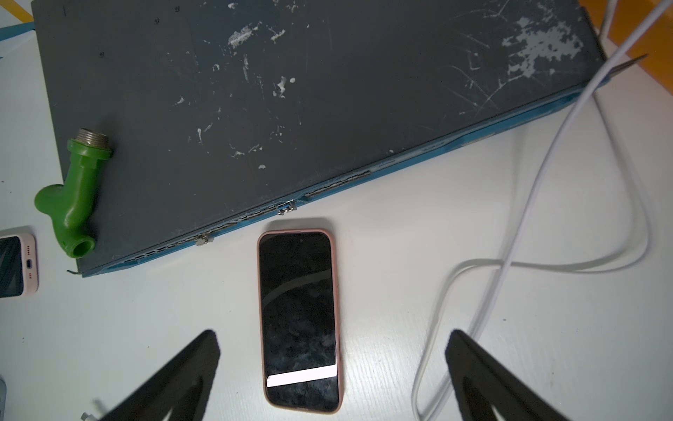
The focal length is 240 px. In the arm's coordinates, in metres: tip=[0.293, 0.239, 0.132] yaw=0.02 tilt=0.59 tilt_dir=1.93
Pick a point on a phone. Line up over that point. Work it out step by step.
Phone: at (298, 262)
Going straight down, the gripper lands at: (362, 279)
Offset right in the image: about -0.058 m
Offset up in the image: about 0.014 m
Image right, in the arm's axes = (cos(yaw), sin(yaw)) = (cos(0.02), sin(0.02)) = (1.000, 0.020)
Image up, in the arm's axes = (-sin(yaw), cos(yaw)) = (-0.020, 1.000)
Move = offset right * image right + offset up * image up = -0.058 * (1.000, 0.020) + 0.014 * (-0.020, 1.000) = (-0.058, 0.013) m
Goal = tip + move = (0.293, 0.239) + (-0.058, 0.013) = (0.235, 0.252) m
Distance to move = sqrt((-0.058)^2 + 0.013^2) = 0.059 m
Lined up before the move (within 0.02 m)? 0.059 >= 0.02, so no
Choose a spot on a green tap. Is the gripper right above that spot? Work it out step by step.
Green tap: at (61, 200)
Going straight down, the gripper lands at: (362, 279)
Offset right in the image: about -0.256 m
Offset up in the image: about 0.064 m
Image right, in the arm's axes = (cos(yaw), sin(yaw)) = (cos(0.02), sin(0.02)) = (1.000, 0.020)
Image up, in the arm's axes = (-sin(yaw), cos(yaw)) = (-0.020, 1.000)
Move = offset right * image right + offset up * image up = -0.256 * (1.000, 0.020) + 0.064 * (-0.020, 1.000) = (-0.257, 0.059) m
Goal = tip + move = (0.293, 0.239) + (-0.257, 0.059) = (0.036, 0.298) m
Distance to move = sqrt((-0.257)^2 + 0.059^2) = 0.264 m
Lined up (within 0.02 m)? 0.264 >= 0.02, so no
